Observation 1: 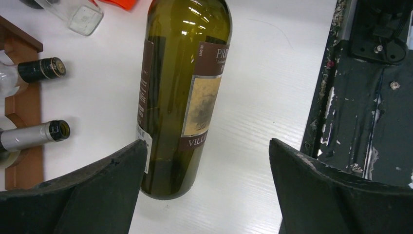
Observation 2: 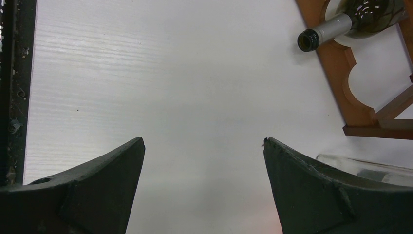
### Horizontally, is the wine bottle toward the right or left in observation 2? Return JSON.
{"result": "right"}

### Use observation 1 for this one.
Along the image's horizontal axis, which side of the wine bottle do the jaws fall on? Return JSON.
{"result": "right"}

